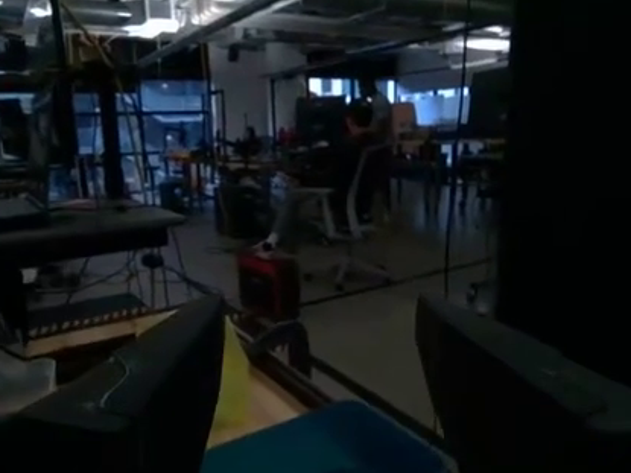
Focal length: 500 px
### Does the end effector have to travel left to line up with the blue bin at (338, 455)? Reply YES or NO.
NO

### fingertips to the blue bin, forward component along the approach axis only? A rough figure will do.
Roughly 26 cm.

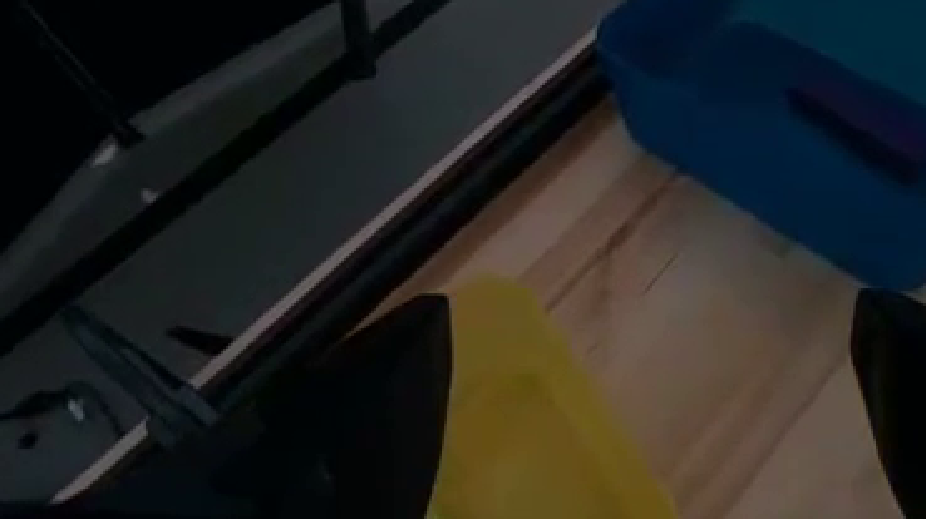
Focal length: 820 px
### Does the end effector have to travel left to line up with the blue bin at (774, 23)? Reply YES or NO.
NO

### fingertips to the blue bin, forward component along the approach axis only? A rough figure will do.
Roughly 36 cm.

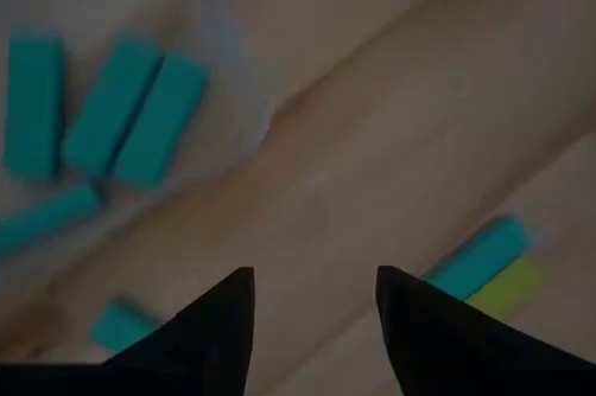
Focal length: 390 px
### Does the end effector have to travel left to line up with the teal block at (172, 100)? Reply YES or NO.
YES

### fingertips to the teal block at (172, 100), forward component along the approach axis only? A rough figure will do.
Roughly 12 cm.

